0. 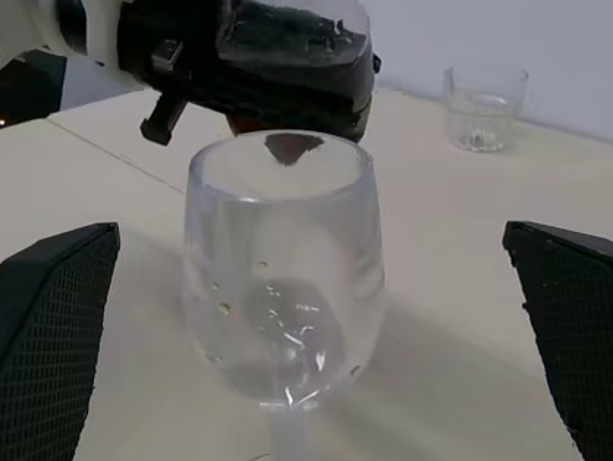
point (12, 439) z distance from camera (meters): 0.062
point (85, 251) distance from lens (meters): 0.083
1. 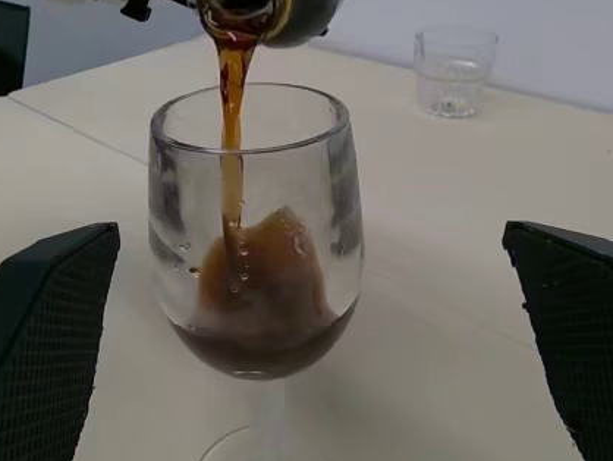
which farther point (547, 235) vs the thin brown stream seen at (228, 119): thin brown stream seen at (228, 119)
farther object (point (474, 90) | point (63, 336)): point (474, 90)
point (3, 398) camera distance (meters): 0.060
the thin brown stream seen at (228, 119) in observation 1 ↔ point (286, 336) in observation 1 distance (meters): 0.074
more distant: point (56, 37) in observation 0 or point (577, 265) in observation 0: point (56, 37) in observation 0
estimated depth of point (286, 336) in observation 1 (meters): 0.191
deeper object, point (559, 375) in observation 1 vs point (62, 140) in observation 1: point (62, 140) in observation 1
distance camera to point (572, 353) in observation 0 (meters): 0.088
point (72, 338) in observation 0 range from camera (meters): 0.078
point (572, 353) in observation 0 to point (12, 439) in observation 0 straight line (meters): 0.074
